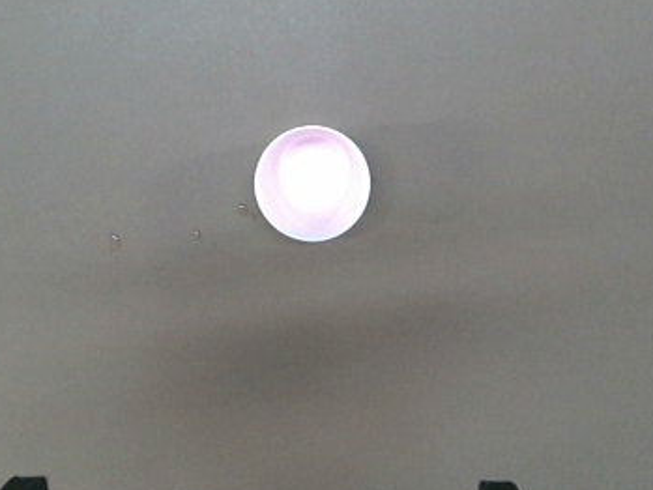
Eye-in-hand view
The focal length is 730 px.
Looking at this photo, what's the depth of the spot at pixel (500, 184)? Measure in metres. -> 0.564 metres.
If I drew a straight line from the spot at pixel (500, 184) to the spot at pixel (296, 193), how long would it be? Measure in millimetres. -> Somewhere around 159 millimetres.
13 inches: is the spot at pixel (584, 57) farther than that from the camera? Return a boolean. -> True
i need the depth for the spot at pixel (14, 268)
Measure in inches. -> That's 22.4 inches.
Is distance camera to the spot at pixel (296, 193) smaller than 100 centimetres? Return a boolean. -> True
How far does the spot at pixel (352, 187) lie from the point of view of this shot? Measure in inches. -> Roughly 21.3 inches.
